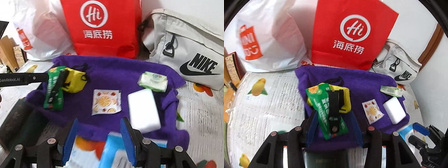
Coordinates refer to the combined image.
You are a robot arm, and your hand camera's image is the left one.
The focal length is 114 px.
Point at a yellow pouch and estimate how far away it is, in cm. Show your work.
Position in the image: (76, 81)
Endpoints: (65, 79), (86, 83)
Apparent span = sqrt((86 - 65)**2 + (83 - 79)**2) = 21 px
Real span ~ 5.5 cm
Distance from the camera = focal length * real span / apparent span = 114 * 5.5 / 21 = 29.9 cm
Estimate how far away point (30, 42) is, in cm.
33.0
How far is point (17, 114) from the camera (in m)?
0.19
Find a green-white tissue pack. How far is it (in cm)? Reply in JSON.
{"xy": [153, 79], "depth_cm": 19.3}
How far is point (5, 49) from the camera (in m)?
0.64
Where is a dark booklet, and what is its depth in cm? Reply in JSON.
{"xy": [21, 124], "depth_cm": 17.7}
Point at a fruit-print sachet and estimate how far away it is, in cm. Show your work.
Position in the image: (106, 102)
Endpoints: (92, 102), (121, 102)
Apparent span = 121 - 92 = 29 px
Real span ~ 6.3 cm
Distance from the camera = focal length * real span / apparent span = 114 * 6.3 / 29 = 24.8 cm
